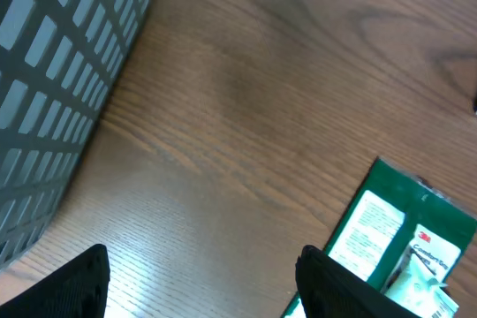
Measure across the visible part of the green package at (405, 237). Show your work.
Real size ≈ 13.8 cm
Edge pixels: (349, 204), (453, 266)
Size in the image = √((453 - 349)² + (266 - 204)²) = 121 px
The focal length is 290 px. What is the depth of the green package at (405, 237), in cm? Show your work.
Depth = focal length · real size / size in the image = 290 · 13.8 / 121 = 33.1 cm
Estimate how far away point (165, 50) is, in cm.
34.1
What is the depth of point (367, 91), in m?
0.345
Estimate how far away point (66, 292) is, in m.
0.069
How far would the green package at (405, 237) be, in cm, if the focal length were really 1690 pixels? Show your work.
Depth = focal length · real size / size in the image = 1690 · 13.8 / 121 = 192.7 cm
